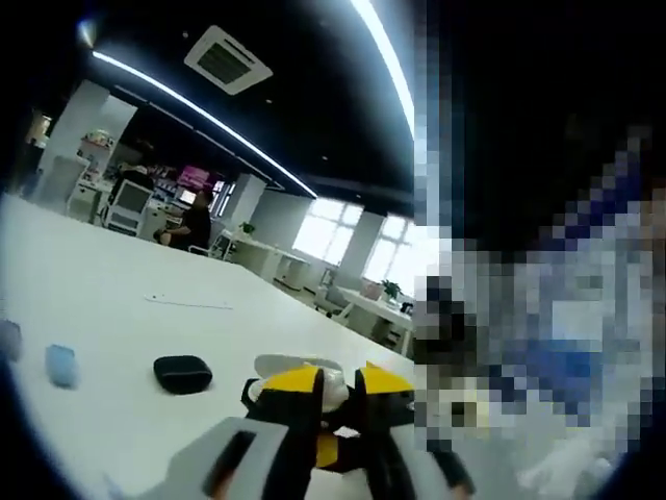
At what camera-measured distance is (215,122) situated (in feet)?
9.611

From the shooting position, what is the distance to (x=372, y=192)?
14.490ft

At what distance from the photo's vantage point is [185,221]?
2183 mm

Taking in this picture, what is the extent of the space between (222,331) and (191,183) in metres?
3.090

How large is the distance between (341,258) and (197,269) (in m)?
4.748

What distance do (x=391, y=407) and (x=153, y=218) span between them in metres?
3.367

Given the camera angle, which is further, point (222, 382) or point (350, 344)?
point (350, 344)

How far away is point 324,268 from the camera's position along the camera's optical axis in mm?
5629

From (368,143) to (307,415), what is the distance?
3.197 m

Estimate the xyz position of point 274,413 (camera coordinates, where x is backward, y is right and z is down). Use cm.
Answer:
(-6.4, -2.3, 5.4)

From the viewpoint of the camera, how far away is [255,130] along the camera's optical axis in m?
3.204

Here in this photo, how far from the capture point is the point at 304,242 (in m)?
6.005

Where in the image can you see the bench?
(94, 302)

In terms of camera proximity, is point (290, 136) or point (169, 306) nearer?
point (169, 306)

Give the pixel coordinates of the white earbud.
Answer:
(331, 390)

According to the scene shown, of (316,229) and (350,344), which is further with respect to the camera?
(316,229)

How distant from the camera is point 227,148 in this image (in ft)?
14.926

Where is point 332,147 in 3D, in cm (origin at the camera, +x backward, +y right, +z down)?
(-317.7, -9.3, -187.6)

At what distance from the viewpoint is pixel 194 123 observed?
11.115ft
